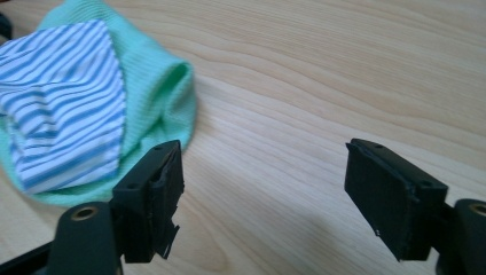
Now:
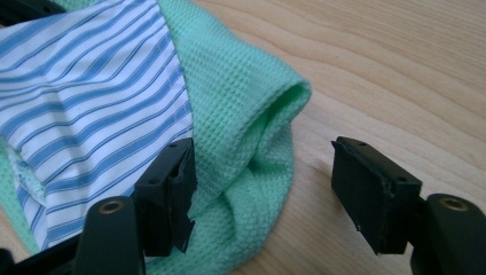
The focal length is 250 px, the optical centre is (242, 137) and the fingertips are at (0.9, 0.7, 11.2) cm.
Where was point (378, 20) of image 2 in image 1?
[272, 34]
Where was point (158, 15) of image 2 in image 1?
[105, 33]
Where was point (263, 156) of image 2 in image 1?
[167, 116]
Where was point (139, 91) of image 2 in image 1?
[95, 85]
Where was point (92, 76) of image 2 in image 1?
[67, 79]
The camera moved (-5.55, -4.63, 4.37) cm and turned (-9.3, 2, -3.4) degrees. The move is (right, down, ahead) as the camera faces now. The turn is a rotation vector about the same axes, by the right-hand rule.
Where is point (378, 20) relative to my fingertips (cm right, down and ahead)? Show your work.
Same point in image 1: (272, 34)
Lens distortion: small
Corrected for the turn = (272, 34) rotated by (9.3, -2, 3.4) degrees = (273, -15)
Shift in x = 273 - 378 = -105 px
Pixels from centre = 273 - 242 = 31 px
Depth = (focal length * move right - pixels from centre * move ahead) / shift = (250 * (-5.55) - 31 * 4.37) / (-105) = (-1387.5 - 135.47) / (-105) = -1522.97 / (-105) = 14.5 cm
Right of the camera: about 8.0 cm
Down from the camera: about -6.9 cm
From the fingertips = (right, down, depth) - fingertips = (8.0, -6.9, 14.5) - (0.9, 0.7, 11.2) = (7.1, -7.6, 3.3) cm
If I closed now, would that point be between the fingertips? no
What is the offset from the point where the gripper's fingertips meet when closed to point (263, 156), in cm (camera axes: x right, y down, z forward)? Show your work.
Same point in image 1: (167, 116)
Lens distortion: small
Corrected for the turn = (167, 116) rotated by (9.3, -2, 3.4) degrees = (158, 69)
Shift in x = 158 - 263 = -105 px
Pixels from centre = 158 - 242 = -84 px
Depth = (focal length * move right - pixels from centre * move ahead) / shift = (250 * (-5.55) - (-84) * 4.37) / (-105) = (-1387.5 - (-367.08)) / (-105) = -1020.42 / (-105) = 9.7 cm
Right of the camera = (x - centre x) * depth / focal length = (263 - 242) * 9.7 / 250 = 0.8 cm
Down from the camera = (y - centre y) * depth / focal length = (156 - 137) * 9.7 / 250 = 0.7 cm
From the fingertips = (right, down, depth) - fingertips = (0.8, 0.7, 9.7) - (0.9, 0.7, 11.2) = (-0.1, 0.0, -1.5) cm
If I closed now, would that point be between the fingertips? yes
